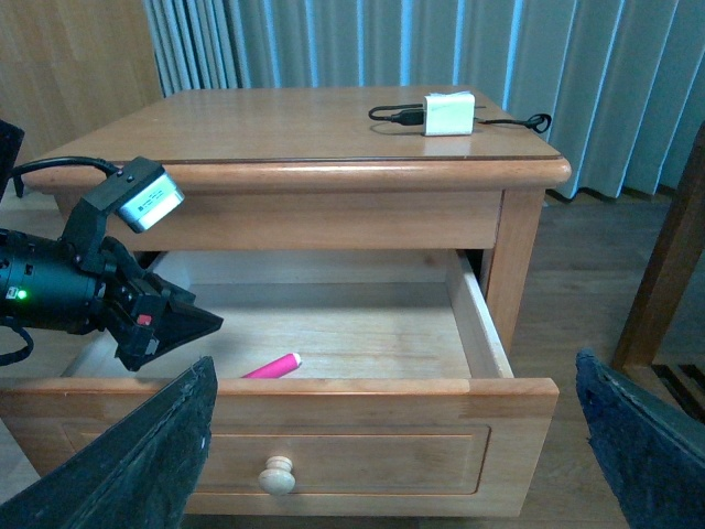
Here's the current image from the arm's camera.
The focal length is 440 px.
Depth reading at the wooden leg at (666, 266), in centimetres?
~65.3 cm.

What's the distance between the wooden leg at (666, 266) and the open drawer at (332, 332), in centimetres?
~52.6 cm.

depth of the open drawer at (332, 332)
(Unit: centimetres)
~49.3 cm.

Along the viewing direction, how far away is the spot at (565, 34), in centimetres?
~127.4 cm.

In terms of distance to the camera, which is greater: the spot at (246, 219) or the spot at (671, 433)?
The spot at (246, 219).

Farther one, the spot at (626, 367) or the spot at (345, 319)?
The spot at (626, 367).

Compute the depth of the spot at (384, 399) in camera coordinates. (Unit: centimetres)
~27.8 cm.

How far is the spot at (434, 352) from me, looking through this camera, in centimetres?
~45.6 cm.

